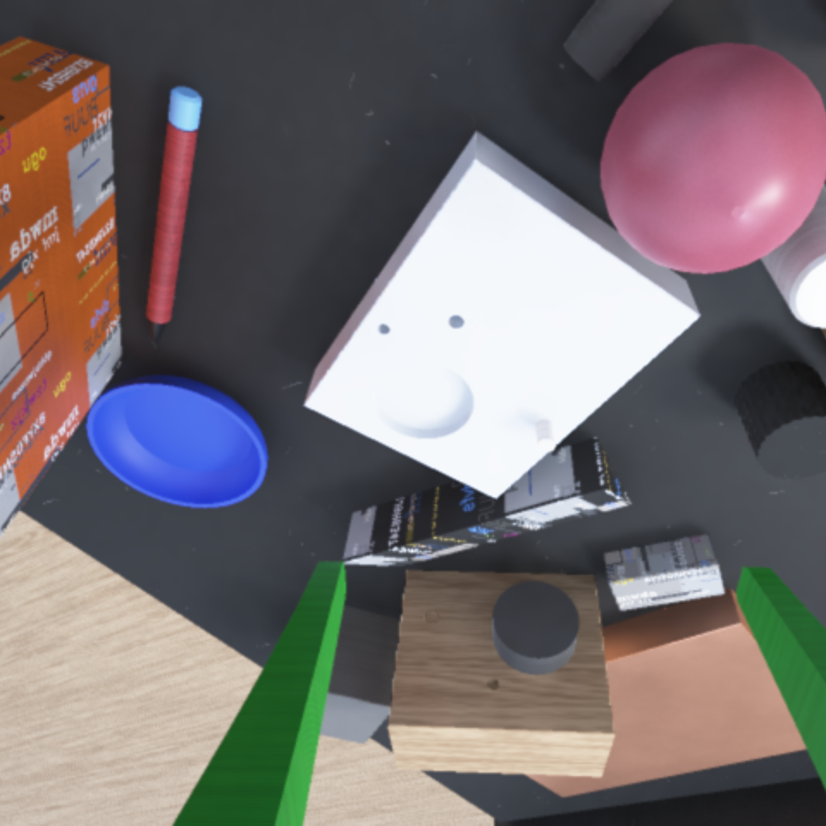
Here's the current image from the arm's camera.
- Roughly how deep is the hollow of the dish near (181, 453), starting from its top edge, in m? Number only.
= 0.013
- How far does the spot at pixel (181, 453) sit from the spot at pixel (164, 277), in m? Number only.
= 0.096
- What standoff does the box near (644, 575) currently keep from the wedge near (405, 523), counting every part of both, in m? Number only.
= 0.031
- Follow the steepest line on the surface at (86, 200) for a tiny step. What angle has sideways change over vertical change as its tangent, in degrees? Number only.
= 0
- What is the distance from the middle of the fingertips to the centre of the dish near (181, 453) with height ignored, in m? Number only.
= 0.154
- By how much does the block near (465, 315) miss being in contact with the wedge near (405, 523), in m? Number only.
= 0.005
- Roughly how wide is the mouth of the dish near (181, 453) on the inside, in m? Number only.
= 0.069
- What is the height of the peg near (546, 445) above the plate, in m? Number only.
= 0.011
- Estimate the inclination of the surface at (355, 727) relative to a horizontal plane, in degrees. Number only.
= 0
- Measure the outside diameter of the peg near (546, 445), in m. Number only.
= 0.007
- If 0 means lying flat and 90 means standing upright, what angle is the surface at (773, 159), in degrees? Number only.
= 25
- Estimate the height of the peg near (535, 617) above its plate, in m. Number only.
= 0.016
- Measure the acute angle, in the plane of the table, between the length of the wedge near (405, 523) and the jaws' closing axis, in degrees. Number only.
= 28
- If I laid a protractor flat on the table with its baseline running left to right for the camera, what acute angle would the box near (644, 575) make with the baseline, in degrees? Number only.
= 24
